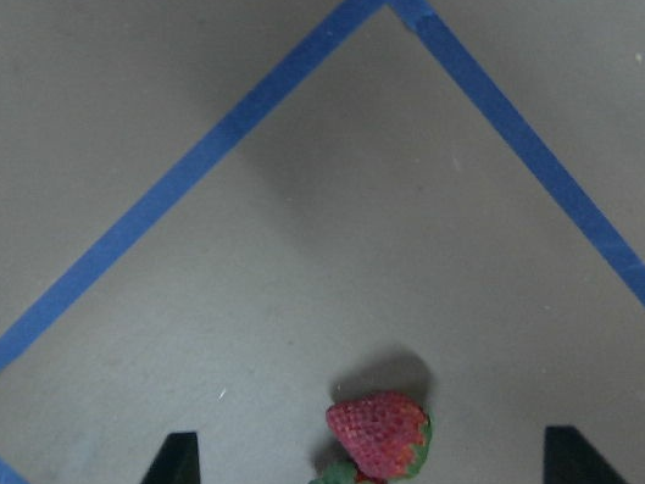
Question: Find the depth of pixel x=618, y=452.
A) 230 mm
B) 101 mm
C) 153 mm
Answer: A

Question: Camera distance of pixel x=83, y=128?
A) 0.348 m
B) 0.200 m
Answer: B

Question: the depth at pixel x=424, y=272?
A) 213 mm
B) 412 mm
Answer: A

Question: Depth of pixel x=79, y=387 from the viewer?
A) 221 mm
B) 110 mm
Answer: A

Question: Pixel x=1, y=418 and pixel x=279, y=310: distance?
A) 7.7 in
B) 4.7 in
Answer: B

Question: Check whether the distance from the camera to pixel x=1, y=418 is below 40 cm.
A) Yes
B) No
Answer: A

